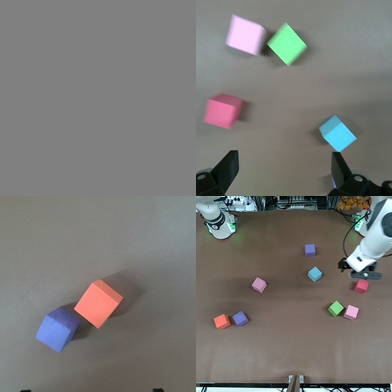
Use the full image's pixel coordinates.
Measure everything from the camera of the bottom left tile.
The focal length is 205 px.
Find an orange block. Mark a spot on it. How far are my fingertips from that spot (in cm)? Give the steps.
Where the fingertips would meet: at (93, 391), depth ~ 16.4 cm
Orange block: at (98, 303), depth ~ 36.7 cm
Ahead = object depth - fingertip depth = 36.7 - 16.4 = 20.3 cm
Right of the fingertips ~ -0.3 cm
Down from the fingertips ~ -8.4 cm
Total distance = sqrt(ahead**2 + right**2 + down**2) = sqrt(20.3**2 + (-0.3)**2 + (-8.4)**2) = 22.0 cm
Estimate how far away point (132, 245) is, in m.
0.383
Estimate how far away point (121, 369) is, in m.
0.462
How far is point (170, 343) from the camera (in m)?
0.420
